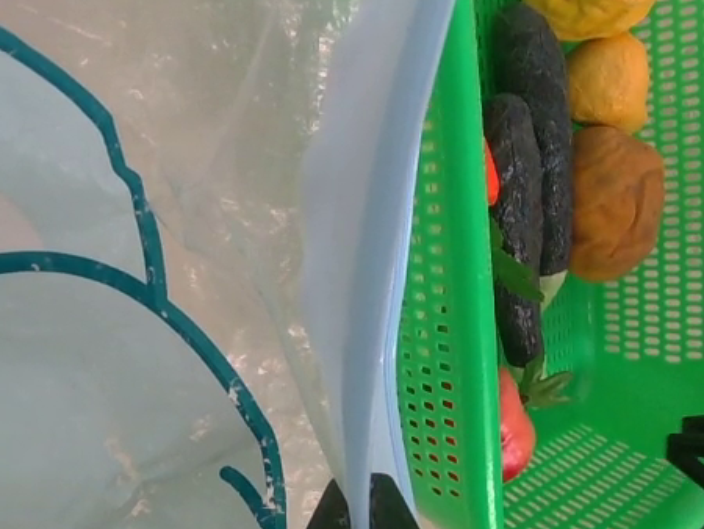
> camera to the spot at pixel (429, 183) longer than camera to the spot at pixel (592, 223)?
no
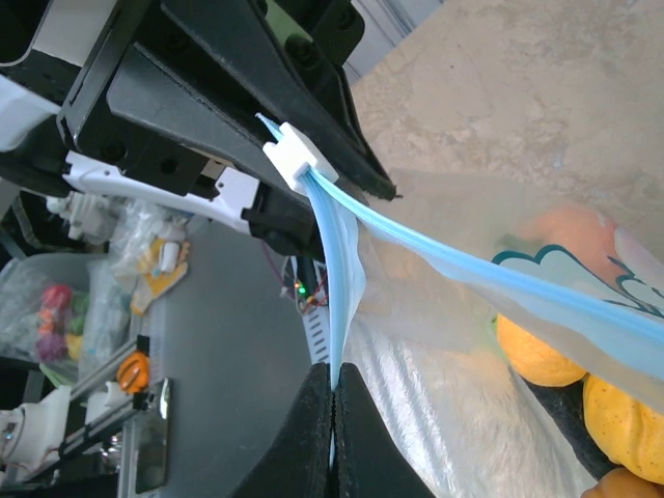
> camera to the spot at pixel (551, 476) longer than camera to the spot at pixel (230, 80)?
yes
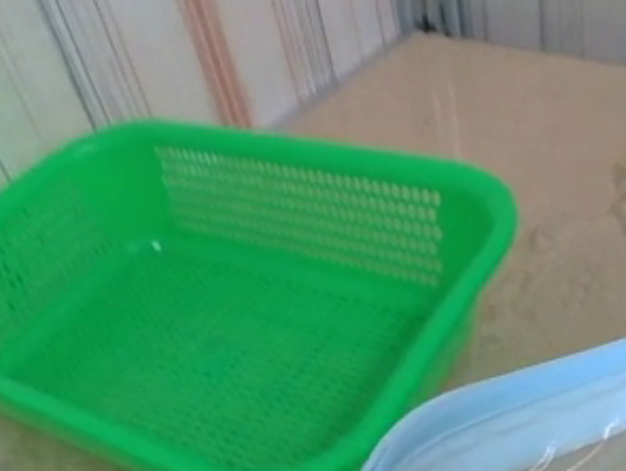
> camera to the spot at pixel (489, 336) longer than camera to the spot at pixel (255, 79)?
no
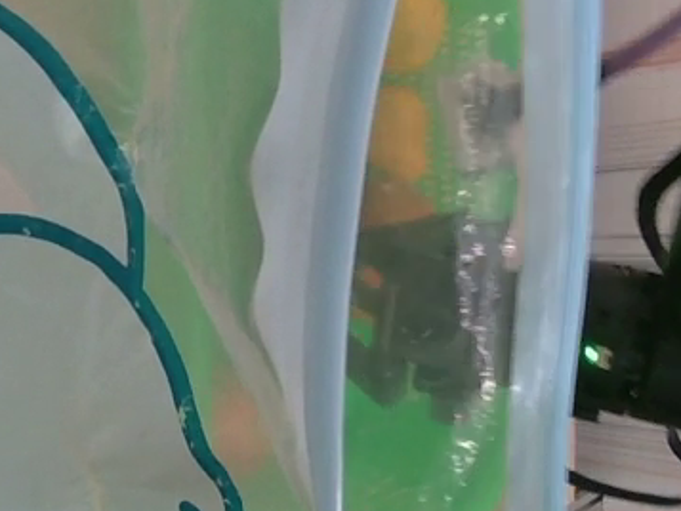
> camera to the spot at pixel (44, 246) longer than camera to the spot at pixel (651, 452)?
no
